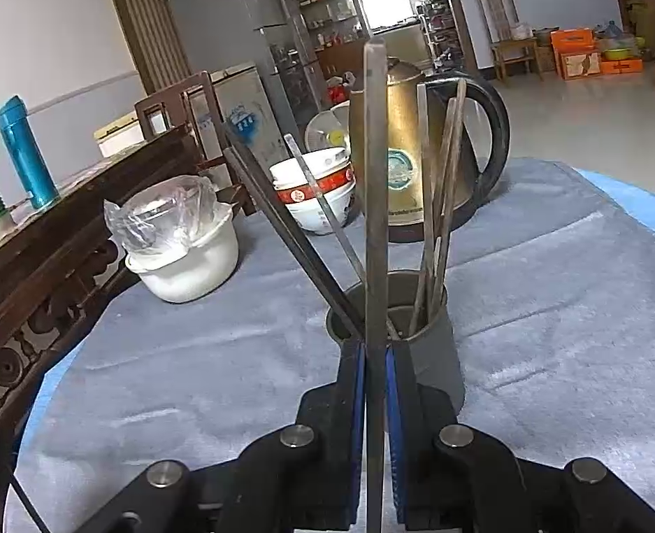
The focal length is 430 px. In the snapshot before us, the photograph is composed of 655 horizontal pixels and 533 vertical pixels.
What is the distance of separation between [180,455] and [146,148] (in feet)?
2.304

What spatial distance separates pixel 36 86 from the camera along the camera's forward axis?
1.493 metres

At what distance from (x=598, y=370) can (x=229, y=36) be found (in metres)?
2.937

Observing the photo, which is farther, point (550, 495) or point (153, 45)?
point (153, 45)

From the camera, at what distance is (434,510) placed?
6.7 cm

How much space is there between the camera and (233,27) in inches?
99.15

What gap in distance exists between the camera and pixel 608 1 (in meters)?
3.136

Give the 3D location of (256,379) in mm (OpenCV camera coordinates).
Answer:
(-70, 110, 404)

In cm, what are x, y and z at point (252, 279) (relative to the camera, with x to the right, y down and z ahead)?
(-10.2, 1.8, 58.2)

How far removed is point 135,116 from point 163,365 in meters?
1.516

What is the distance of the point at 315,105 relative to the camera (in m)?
3.474

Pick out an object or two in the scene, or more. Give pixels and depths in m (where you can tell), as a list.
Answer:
- grey chopstick [375,179]
- holder [433,347]: 0.250 m

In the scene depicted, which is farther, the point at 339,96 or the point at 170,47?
the point at 339,96

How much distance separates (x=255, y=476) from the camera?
70mm

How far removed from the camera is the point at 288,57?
2.978 metres

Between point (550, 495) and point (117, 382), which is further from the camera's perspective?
point (117, 382)

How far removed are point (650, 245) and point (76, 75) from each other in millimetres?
2328

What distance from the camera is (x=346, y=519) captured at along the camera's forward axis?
69mm
